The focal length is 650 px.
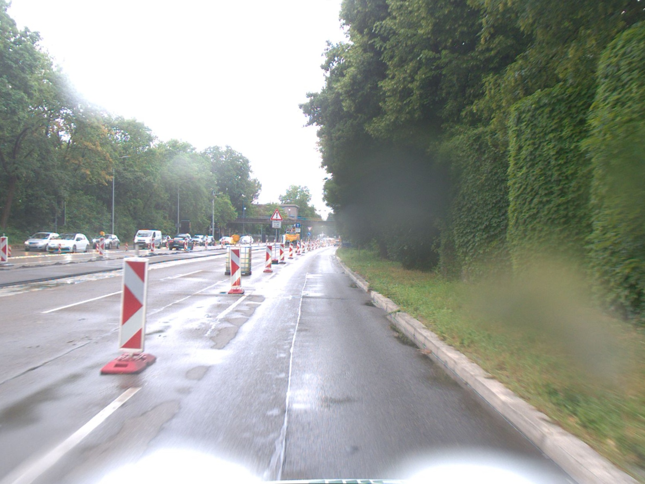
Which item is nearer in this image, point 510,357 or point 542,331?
point 510,357

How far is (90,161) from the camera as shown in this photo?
67.2 m

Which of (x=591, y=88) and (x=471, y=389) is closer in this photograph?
(x=471, y=389)

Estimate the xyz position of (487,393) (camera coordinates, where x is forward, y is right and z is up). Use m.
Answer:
(6.68, 1.69, -1.48)

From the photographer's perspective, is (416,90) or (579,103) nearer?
(579,103)

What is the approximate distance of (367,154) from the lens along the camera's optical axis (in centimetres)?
2881

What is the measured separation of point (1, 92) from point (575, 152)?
37287mm

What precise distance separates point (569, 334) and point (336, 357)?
305cm

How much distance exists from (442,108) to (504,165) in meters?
4.54

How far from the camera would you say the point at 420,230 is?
87.4 ft

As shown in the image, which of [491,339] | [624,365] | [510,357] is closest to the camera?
[624,365]

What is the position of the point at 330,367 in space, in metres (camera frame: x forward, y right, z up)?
(7.82, 0.10, -1.43)

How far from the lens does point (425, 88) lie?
2153cm

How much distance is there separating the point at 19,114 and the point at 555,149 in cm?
3822

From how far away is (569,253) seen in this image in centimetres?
1317

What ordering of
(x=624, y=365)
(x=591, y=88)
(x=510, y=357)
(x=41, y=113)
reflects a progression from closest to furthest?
(x=624, y=365)
(x=510, y=357)
(x=591, y=88)
(x=41, y=113)

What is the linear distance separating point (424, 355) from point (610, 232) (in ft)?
12.8

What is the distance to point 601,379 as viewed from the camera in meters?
6.29

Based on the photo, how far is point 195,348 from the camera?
29.4 ft

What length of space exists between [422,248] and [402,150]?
427cm

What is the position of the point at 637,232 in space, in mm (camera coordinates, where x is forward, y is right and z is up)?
(8235, 3991, 118)

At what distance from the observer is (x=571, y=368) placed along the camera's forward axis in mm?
6917

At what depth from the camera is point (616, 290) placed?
398 inches
